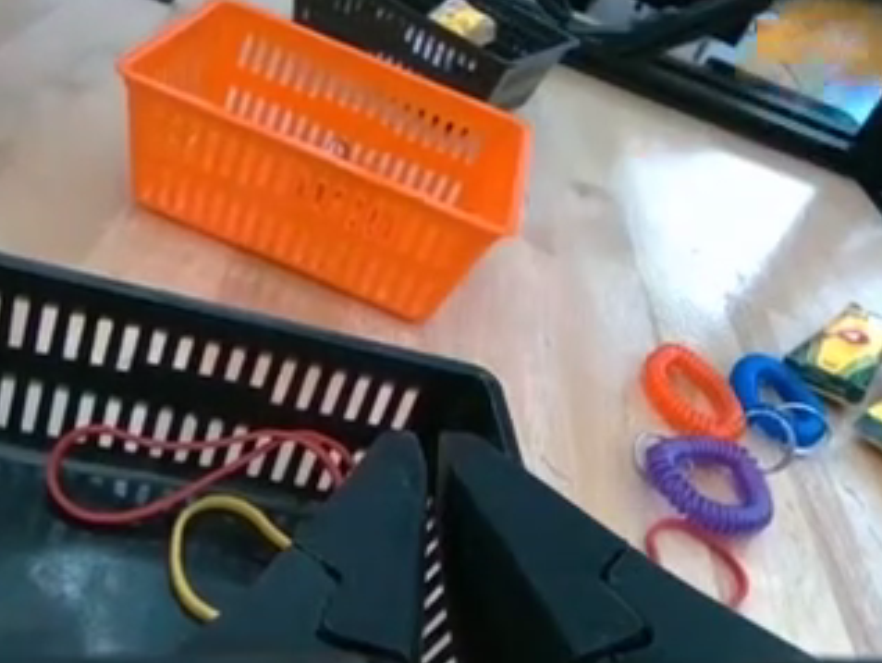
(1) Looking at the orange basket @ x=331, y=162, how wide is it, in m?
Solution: 0.146 m.
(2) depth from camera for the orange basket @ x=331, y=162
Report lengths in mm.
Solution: 317 mm.
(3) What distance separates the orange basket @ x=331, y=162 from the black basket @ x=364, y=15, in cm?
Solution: 23.6 cm.
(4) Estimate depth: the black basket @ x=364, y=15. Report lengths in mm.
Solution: 520 mm.
